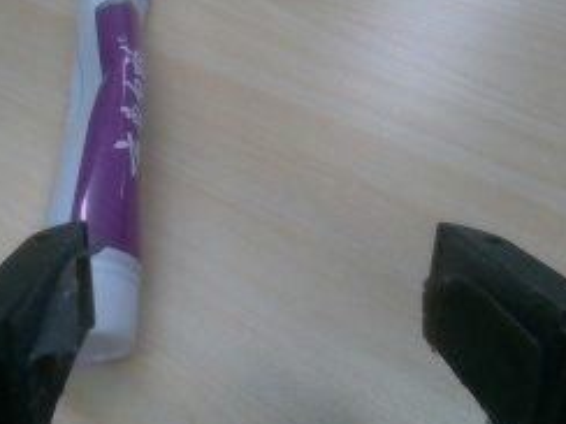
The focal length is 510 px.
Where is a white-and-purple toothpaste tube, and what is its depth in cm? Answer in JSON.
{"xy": [96, 188], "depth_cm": 14.3}
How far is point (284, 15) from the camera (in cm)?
23.7
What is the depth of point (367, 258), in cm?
16.4
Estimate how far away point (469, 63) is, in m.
0.215
